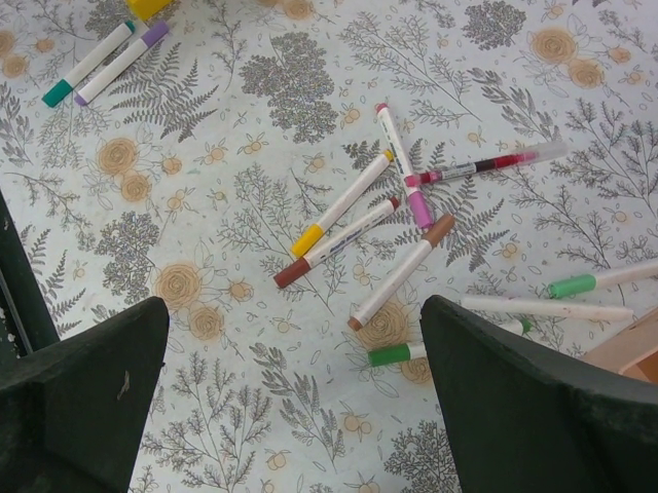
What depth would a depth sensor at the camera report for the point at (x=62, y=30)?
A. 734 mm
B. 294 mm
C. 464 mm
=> C.
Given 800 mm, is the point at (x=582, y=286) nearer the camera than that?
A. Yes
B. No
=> A.
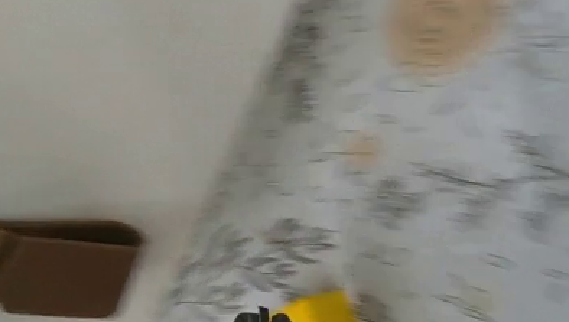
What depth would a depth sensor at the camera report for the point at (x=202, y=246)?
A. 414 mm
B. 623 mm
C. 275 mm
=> C.
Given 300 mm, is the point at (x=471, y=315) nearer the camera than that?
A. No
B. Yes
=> B.
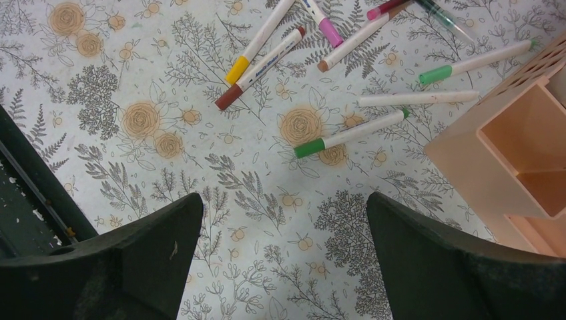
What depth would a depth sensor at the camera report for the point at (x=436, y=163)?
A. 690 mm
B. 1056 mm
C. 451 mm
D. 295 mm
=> D.
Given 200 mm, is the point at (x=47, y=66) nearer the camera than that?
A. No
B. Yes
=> A.
